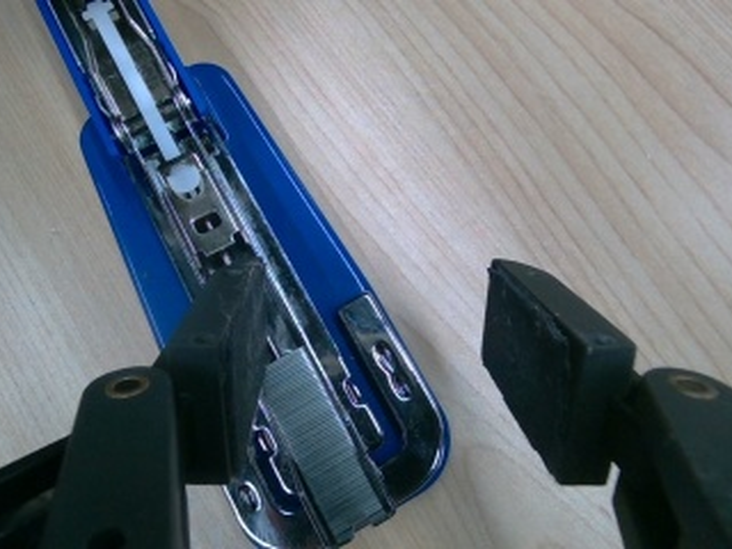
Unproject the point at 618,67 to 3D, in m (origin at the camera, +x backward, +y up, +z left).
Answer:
(-0.160, 0.065, -0.079)

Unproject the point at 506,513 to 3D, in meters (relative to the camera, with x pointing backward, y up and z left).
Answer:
(-0.129, -0.061, -0.036)

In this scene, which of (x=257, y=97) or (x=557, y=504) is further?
(x=257, y=97)

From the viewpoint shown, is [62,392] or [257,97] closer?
[62,392]

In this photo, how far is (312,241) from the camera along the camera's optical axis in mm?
131

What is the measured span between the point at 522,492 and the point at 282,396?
70mm

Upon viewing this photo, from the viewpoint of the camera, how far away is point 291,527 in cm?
11.2

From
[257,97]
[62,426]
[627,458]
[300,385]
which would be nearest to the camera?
[627,458]

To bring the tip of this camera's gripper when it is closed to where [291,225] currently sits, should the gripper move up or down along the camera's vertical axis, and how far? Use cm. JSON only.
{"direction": "up", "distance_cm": 2.0}

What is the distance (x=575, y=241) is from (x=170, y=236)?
111 mm

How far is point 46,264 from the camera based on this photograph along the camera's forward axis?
0.452 ft

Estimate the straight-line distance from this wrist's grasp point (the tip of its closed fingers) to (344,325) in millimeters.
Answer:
16

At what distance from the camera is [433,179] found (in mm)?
149

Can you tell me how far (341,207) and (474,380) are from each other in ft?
0.20

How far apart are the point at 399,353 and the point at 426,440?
2.2cm

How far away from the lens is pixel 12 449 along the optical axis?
127 mm

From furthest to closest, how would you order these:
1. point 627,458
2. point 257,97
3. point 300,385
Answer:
point 257,97, point 300,385, point 627,458

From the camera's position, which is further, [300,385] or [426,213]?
[426,213]

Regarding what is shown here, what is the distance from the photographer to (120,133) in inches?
4.49

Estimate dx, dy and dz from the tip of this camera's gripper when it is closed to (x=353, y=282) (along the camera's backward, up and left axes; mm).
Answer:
(-16, 4, 6)

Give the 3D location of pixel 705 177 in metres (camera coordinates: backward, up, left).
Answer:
(-0.153, 0.029, -0.101)

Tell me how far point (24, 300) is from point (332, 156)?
9.8 cm

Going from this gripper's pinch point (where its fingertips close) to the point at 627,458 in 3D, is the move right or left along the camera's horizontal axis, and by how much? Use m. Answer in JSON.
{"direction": "right", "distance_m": 0.034}

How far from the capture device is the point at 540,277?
3.64 inches

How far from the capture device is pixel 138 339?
0.13 m

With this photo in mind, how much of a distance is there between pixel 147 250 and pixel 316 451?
0.07 metres

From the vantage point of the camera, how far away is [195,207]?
0.11 m
